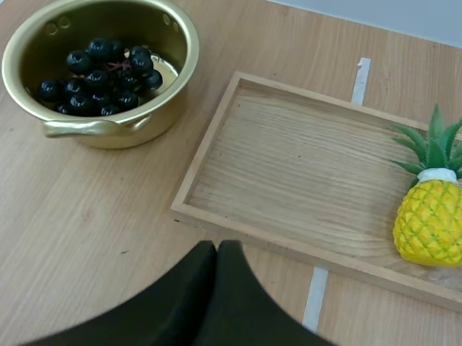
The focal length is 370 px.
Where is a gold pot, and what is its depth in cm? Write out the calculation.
Location: (136, 16)
Opposite edges: (50, 4), (165, 128)
Apparent size = sqrt((165 - 50)^2 + (128 - 4)^2) = 169 px
True size: about 15.9 cm
Depth = focal length * true size / apparent size = 370 * 15.9 / 169 = 34.8 cm
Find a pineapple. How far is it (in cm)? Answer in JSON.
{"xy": [435, 224], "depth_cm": 26.0}
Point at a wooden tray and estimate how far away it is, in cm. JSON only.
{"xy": [292, 176], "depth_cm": 33.6}
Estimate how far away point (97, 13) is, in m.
0.365
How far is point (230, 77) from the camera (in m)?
0.403
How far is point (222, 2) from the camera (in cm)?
46.2
